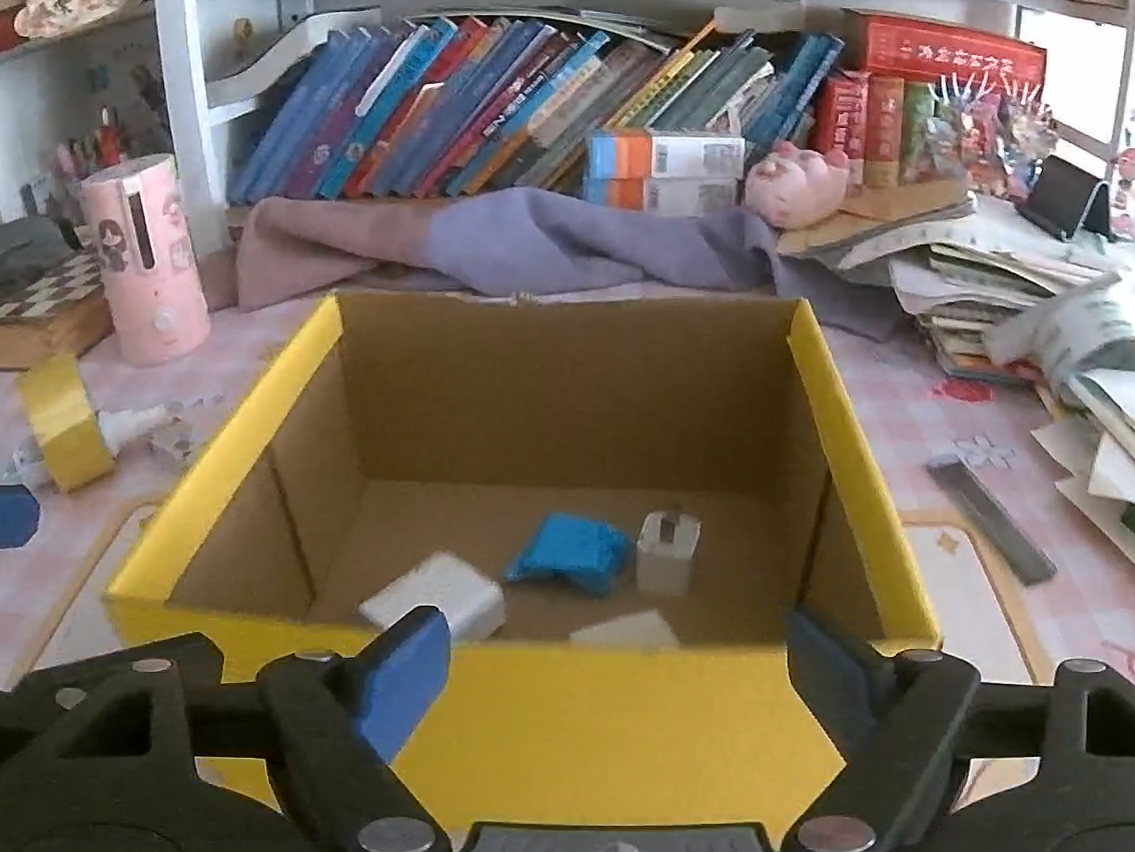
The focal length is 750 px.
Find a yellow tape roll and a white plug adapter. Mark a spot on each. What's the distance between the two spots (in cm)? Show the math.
Yellow tape roll: at (65, 421), depth ≈ 37.4 cm
White plug adapter: at (668, 554), depth ≈ 34.2 cm
Gap across the image ≈ 37.1 cm
Depth gap = 37.4 - 34.2 = 3.2 cm
Distance = √(gap across the image² + depth gap²) = √(37.1² + 3.2²) = 37.2 cm
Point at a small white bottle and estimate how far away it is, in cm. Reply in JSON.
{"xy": [135, 424], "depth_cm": 42.8}
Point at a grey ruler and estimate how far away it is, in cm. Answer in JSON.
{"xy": [991, 522], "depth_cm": 40.0}
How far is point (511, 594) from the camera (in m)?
0.354
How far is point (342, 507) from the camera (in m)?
0.389
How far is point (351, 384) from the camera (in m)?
0.391
